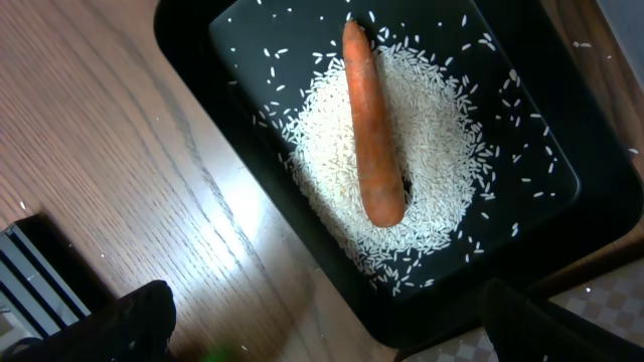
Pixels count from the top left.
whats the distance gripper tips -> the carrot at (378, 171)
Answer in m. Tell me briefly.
Around 0.123 m to the carrot.
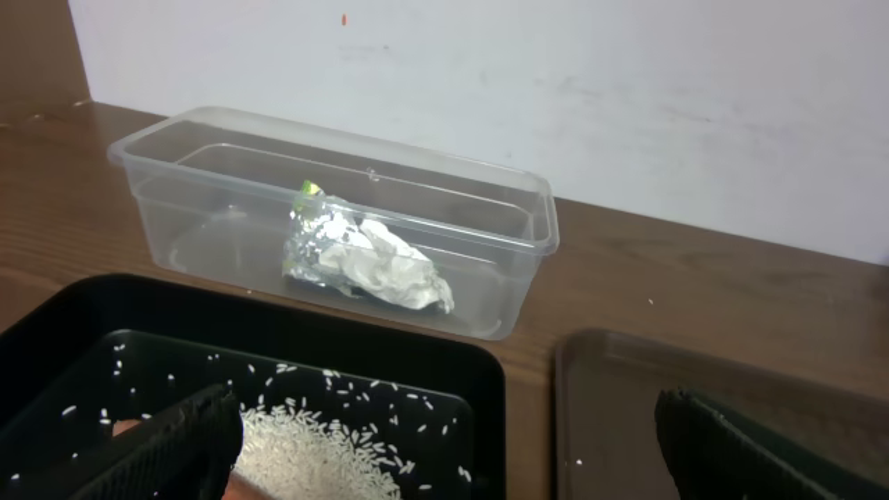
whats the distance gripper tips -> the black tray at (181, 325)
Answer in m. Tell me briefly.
Around 0.266 m to the black tray at (181, 325).
